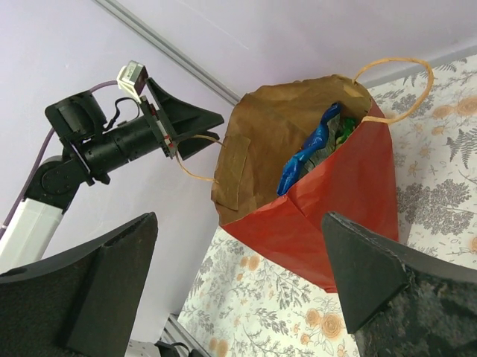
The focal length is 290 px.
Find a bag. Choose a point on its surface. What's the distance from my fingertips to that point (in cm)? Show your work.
Where the fingertips would meet: at (239, 218), depth ~ 14.9 cm
Bag: at (272, 120), depth ~ 57.2 cm
Forward = object depth - fingertip depth = 57.2 - 14.9 = 42.3 cm
Right of the fingertips ~ 6.2 cm
Down from the fingertips ~ -13.8 cm
Distance = sqrt(forward**2 + right**2 + down**2) = sqrt(42.3**2 + 6.2**2 + (-13.8)**2) = 44.9 cm
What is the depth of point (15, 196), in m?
0.70
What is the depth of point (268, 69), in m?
0.82
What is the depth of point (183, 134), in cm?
41.3
